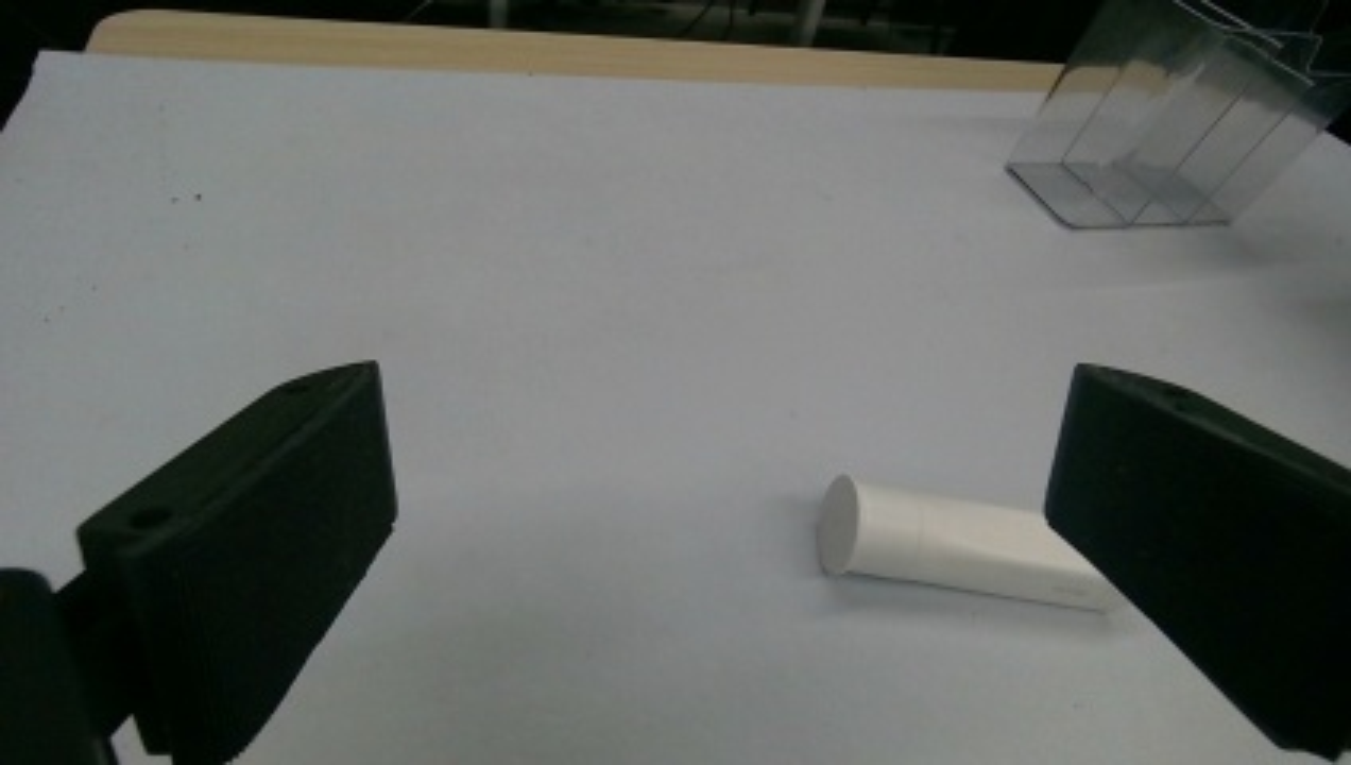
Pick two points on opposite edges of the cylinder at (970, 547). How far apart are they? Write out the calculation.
Physical span ≈ 2.5 cm
Endpoints: (965, 590), (977, 502)
Span in the image = √((977 − 965)² + (590 − 502)²) = 89 px
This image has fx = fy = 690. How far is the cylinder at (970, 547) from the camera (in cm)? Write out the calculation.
Distance from the camera = focal length × physical span ÷ span in the image = 690 × 2.5 ÷ 89 = 19.4 cm
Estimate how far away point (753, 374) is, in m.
0.244
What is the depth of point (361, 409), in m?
0.082
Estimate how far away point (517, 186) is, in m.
0.292
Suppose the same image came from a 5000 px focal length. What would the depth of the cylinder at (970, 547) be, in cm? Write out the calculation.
Distance from the camera = focal length × physical span ÷ span in the image = 5000 × 2.5 ÷ 89 = 140.4 cm
